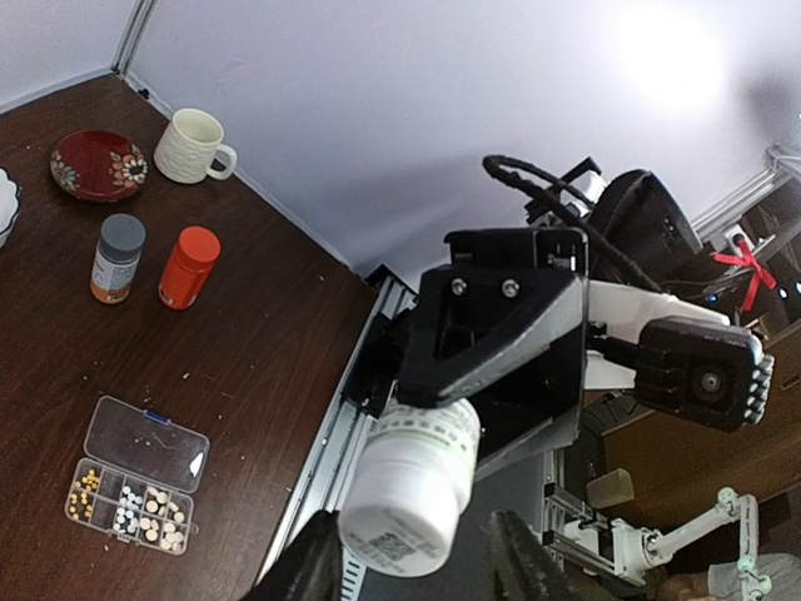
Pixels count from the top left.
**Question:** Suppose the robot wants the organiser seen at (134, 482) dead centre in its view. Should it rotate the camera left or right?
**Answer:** left

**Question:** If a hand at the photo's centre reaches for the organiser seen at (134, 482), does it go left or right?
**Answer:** left

